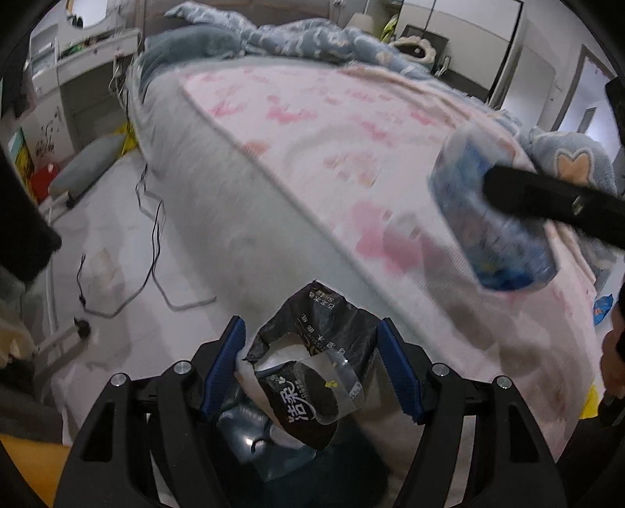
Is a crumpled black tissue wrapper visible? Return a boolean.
true
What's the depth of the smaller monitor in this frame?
The camera can't see the smaller monitor from here.
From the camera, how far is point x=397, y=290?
139mm
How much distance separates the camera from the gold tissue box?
I can't answer that: there isn't a gold tissue box in the photo.
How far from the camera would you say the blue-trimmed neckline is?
The camera can't see the blue-trimmed neckline from here.
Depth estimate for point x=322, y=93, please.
328mm
